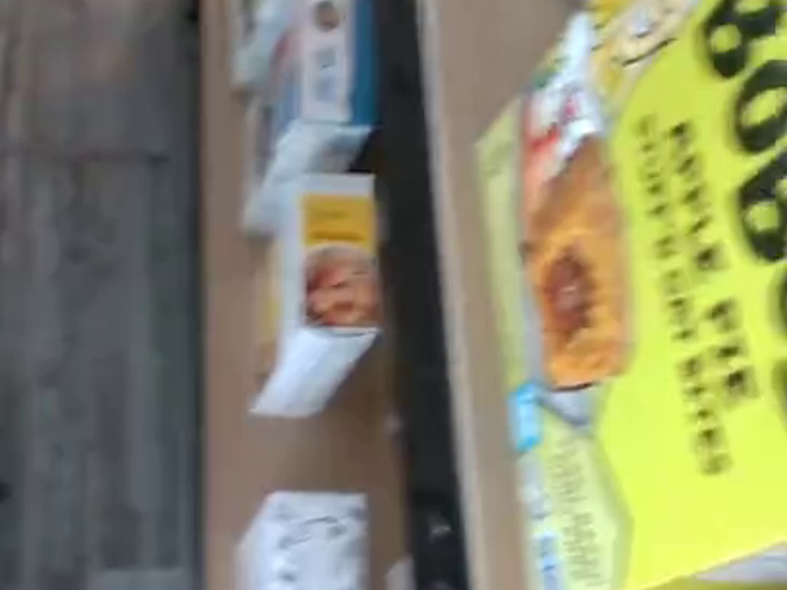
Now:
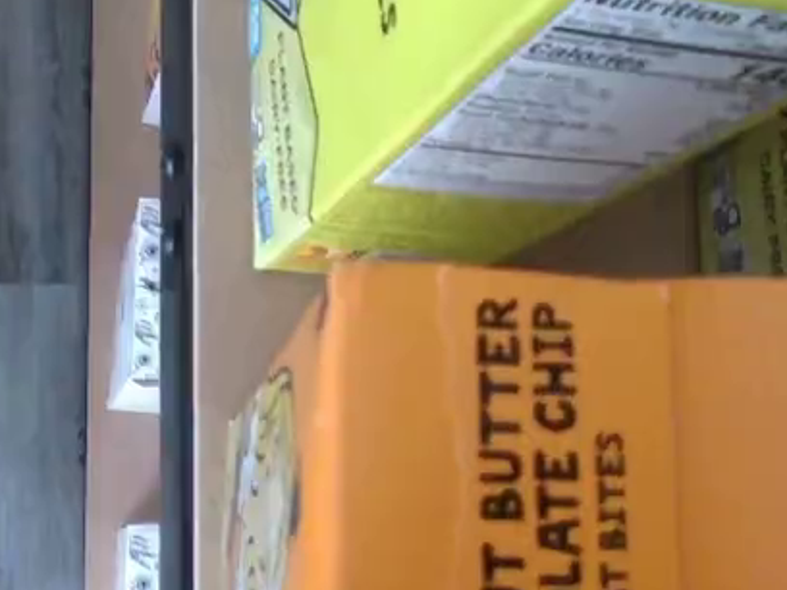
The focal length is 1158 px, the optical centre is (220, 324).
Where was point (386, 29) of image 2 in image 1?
[714, 471]
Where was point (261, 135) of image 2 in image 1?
[541, 514]
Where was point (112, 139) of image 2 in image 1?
[226, 432]
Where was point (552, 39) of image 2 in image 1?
out of view
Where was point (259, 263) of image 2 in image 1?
out of view
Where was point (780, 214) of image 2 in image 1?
out of view
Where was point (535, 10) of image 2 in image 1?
out of view
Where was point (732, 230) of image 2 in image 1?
out of view
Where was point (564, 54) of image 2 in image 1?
out of view
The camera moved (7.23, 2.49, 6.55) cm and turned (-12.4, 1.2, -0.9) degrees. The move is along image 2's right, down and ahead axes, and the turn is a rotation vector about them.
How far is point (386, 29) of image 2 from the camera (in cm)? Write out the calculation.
In image 1: (714, 471)
Lens distortion: small
Corrected for the turn = (714, 471) rotated by (12.4, -1.2, 0.9) degrees = (683, 227)
Disparity in x = 683 - 386 = 297 px
Pixels from centre = 683 - 220 = 463 px
Depth = (focal length · move right - pixels from centre · move ahead) / disparity = (1158 · 7.23 - 463 · 6.55) / 297 = (8372.34 - 3032.65) / 297 = 5339.69 / 297 = 18.0 cm
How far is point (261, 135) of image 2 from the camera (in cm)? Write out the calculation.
In image 1: (541, 514)
Lens distortion: small
Corrected for the turn = (541, 514) rotated by (12.4, -1.2, 0.9) degrees = (510, 266)
Disparity in x = 510 - 261 = 249 px
Pixels from centre = 510 - 220 = 290 px
Depth = (focal length · move right - pixels from centre · move ahead) / disparity = (1158 · 7.23 - 290 · 6.55) / 249 = (8372.34 - 1899.5) / 249 = 6472.84 / 249 = 26.0 cm
